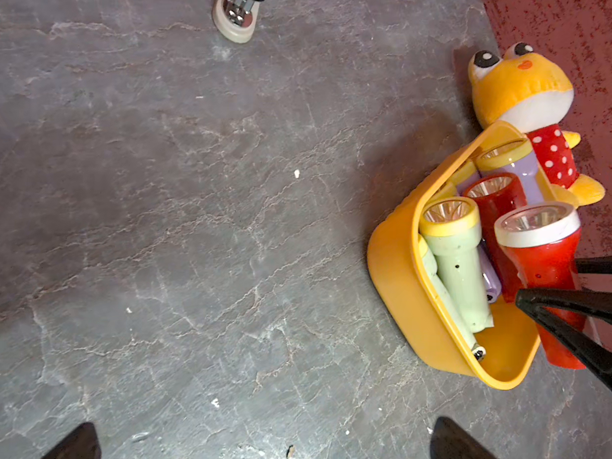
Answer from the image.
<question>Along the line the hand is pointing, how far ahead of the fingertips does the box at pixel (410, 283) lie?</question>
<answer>6.1 in</answer>
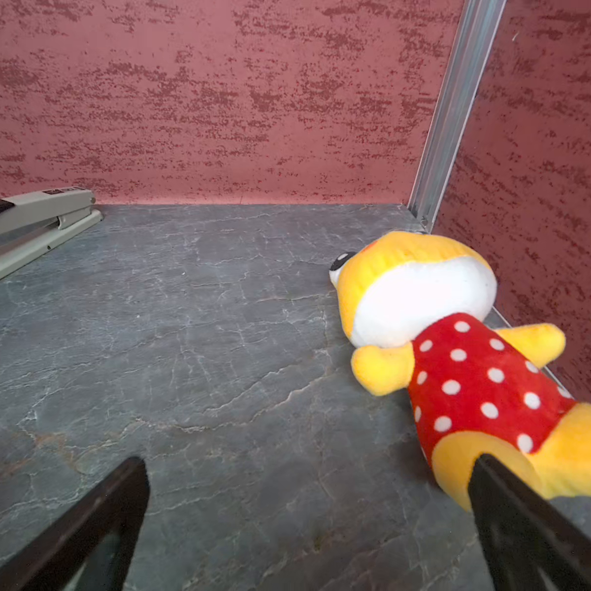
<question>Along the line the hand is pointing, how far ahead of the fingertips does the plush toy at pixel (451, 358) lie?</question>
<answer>3.6 in</answer>
